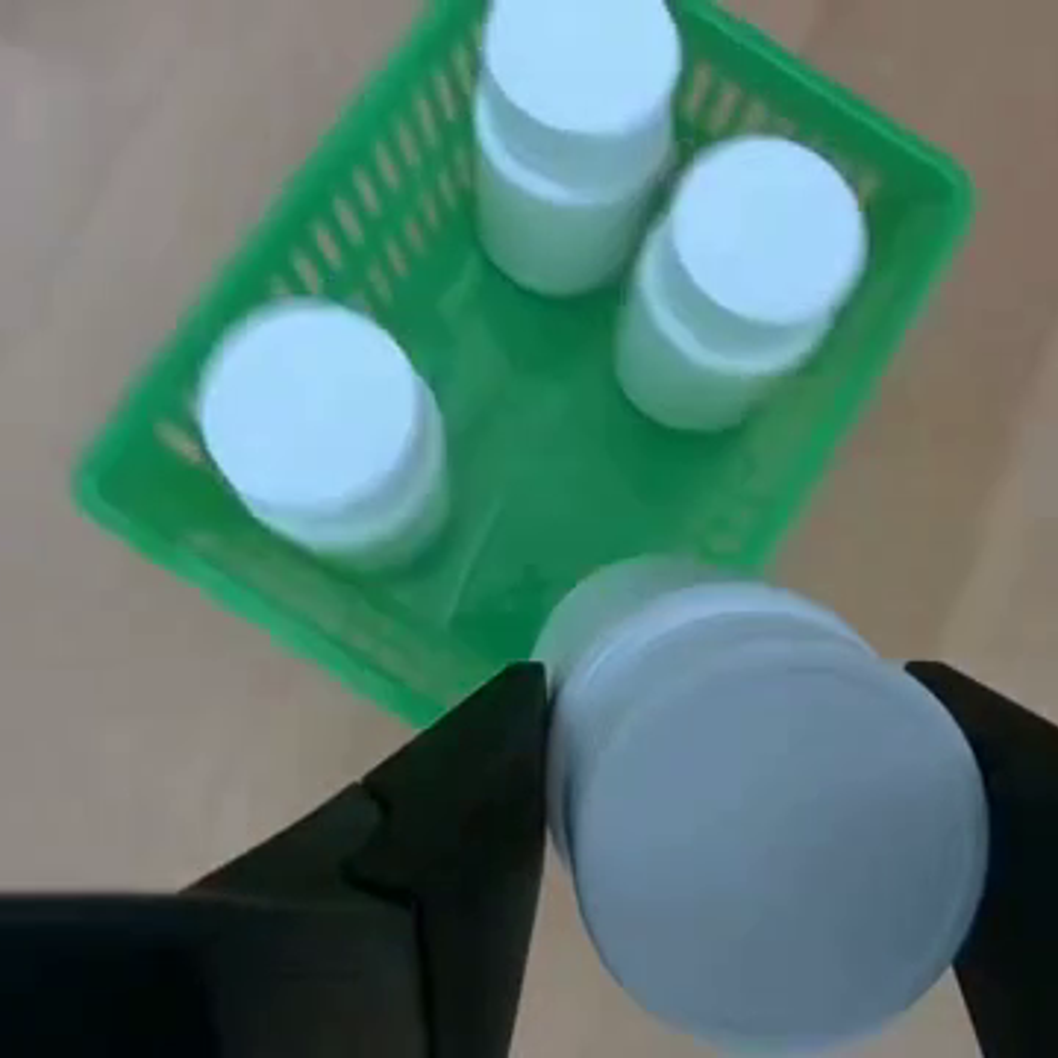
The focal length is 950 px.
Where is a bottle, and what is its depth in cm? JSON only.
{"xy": [583, 60], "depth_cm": 17.3}
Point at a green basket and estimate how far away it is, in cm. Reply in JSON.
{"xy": [583, 486], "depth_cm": 23.4}
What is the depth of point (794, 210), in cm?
17.4
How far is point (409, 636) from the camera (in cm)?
22.1
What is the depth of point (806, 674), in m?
0.078
